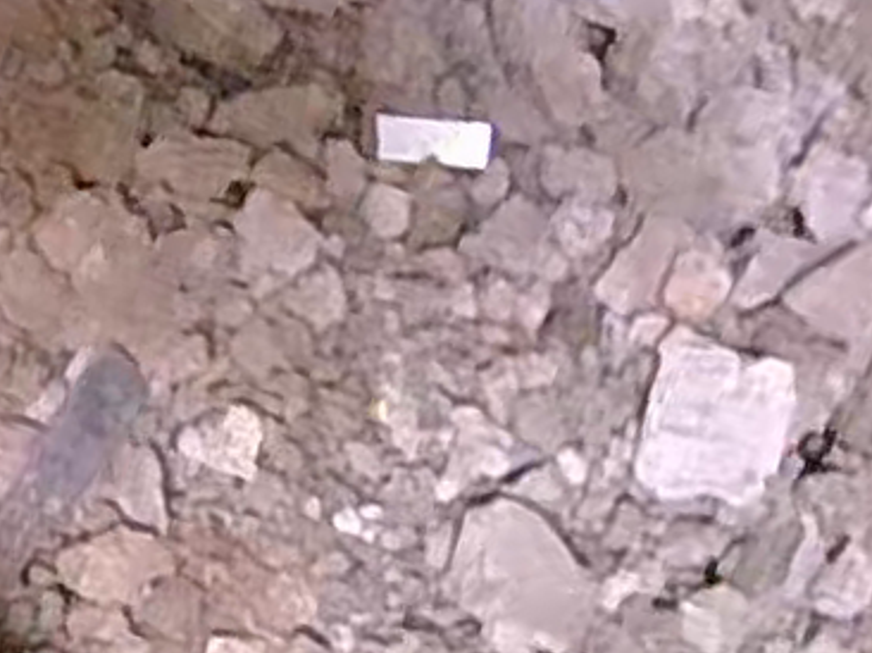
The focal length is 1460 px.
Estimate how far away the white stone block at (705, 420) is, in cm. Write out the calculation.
Edges: (724, 346), (682, 507)
Actual span ≈ 5.0 cm
Span in the image = √((724 − 682)² + (507 − 346)²) = 166 px
Distance = focal length × actual span / span in the image = 1460 × 5.0 / 166 = 44.0 cm
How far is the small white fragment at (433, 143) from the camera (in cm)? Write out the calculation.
Edges: (374, 138), (493, 148)
Actual span ≈ 3.9 cm
Span in the image = √((493 − 374)² + (148 − 138)²) = 119 px
Distance = focal length × actual span / span in the image = 1460 × 3.9 / 119 = 47.8 cm
